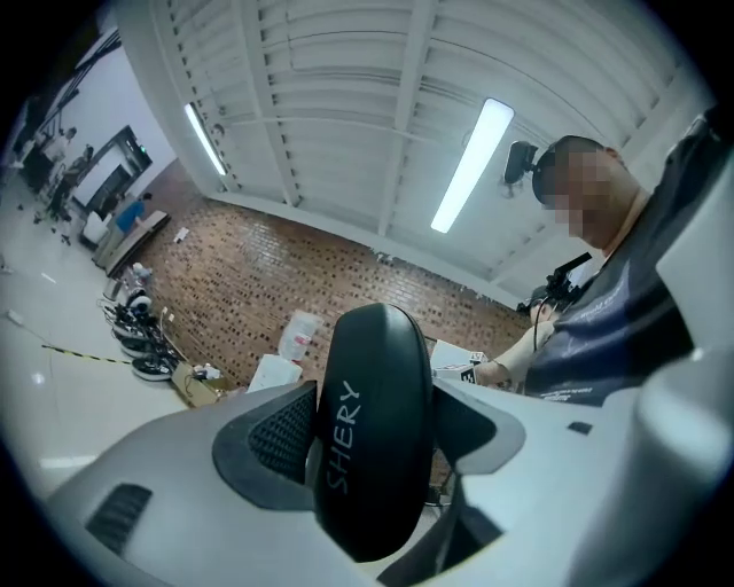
- How far is the spot at (460, 300) from where the picture was taken? Roughly is fine. Reply in plain English.
- The spot at (460, 300) has a depth from the camera of 2.1 metres.
- How far is the spot at (483, 338) from where the picture was taken? Roughly is fine. Reply in plain English.
- The spot at (483, 338) has a depth from the camera of 2.0 metres.
- How far is the spot at (325, 337) from where the picture was taken? Roughly is fine. Reply in plain English.
- The spot at (325, 337) has a depth from the camera of 1.8 metres.
- How far is the spot at (518, 255) from where the picture was taken? Roughly is fine. Reply in plain English.
- The spot at (518, 255) has a depth from the camera of 1.8 metres.
- How far is the spot at (400, 149) from where the picture was taken? Roughly is fine. Reply in plain English.
- The spot at (400, 149) has a depth from the camera of 1.3 metres.
- How far is the spot at (303, 321) from where the picture was taken? Roughly is fine. Reply in plain English.
- The spot at (303, 321) has a depth from the camera of 1.6 metres.
- What's the length of the vector from the spot at (338, 290) to the spot at (303, 321)? Roughly is fine. Reply in plain English.
- A straight line from the spot at (338, 290) to the spot at (303, 321) would be 0.6 metres long.
- Tell me the distance from the viewpoint to the spot at (338, 290). Roughly is fine. Reply in plain English.
- The estimated depth of the spot at (338, 290) from the camera is 2.0 metres.
